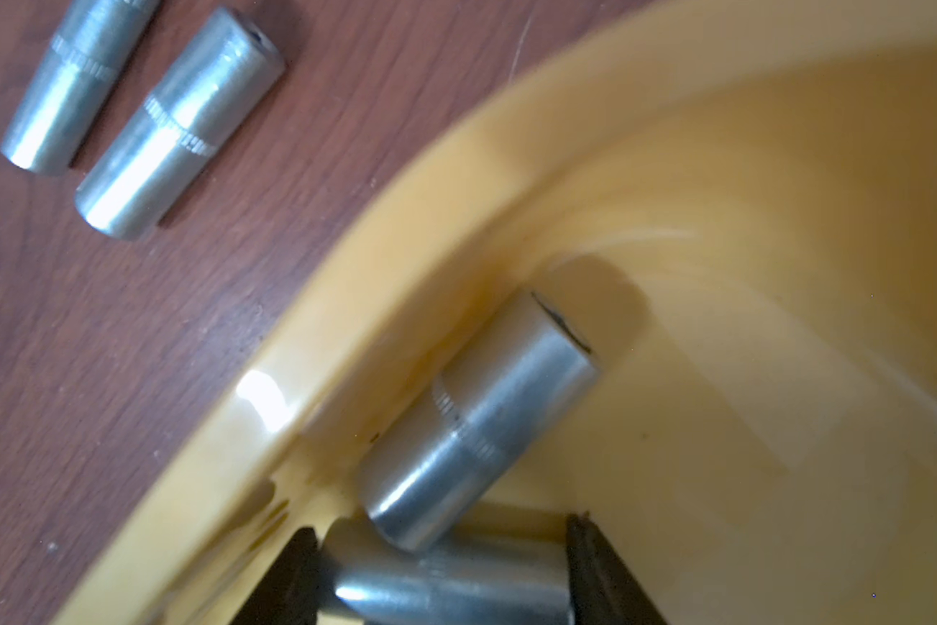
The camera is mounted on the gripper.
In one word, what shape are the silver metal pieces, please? Cylindrical
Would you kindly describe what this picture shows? A dark gripper holds a shiny metal cylinder inside a yellow container next to another one, while two more similar pieces lie on a brown wood-grain surface outside it.
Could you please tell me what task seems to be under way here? Moving metal pieces with a gripper
